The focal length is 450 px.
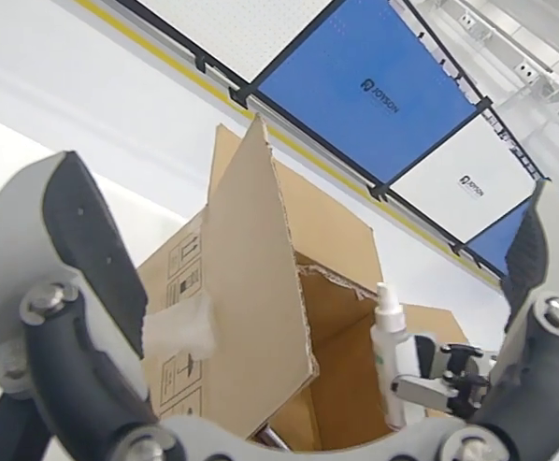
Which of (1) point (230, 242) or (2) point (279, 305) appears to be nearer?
(2) point (279, 305)

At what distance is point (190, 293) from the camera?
0.38 m

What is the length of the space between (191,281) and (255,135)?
13.6 centimetres

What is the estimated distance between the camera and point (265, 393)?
0.24m

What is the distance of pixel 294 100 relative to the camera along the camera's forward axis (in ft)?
9.30

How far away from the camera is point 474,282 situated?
424.4 cm

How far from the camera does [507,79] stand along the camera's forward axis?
7843 millimetres

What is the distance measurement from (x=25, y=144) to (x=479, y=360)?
552 millimetres

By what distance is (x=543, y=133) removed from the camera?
306.94 inches

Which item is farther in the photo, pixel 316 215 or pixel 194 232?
pixel 316 215

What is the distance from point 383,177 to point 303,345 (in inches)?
134.40

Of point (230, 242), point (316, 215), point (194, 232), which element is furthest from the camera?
point (316, 215)

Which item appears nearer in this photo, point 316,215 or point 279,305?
point 279,305

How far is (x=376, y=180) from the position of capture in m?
3.52

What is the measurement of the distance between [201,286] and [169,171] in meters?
1.52

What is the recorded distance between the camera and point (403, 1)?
2407mm

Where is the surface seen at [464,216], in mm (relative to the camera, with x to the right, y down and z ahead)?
(1705, -125, 4039)

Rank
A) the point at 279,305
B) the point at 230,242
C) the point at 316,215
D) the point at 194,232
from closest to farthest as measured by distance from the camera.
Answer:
the point at 279,305
the point at 230,242
the point at 194,232
the point at 316,215

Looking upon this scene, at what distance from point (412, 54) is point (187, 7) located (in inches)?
55.94

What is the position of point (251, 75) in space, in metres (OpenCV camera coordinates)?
(-0.169, -0.946, 2.643)

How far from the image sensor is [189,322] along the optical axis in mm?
333

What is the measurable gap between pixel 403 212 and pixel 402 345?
3.55 meters

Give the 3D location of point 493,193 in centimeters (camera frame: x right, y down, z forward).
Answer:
(190.9, -32.6, 386.0)
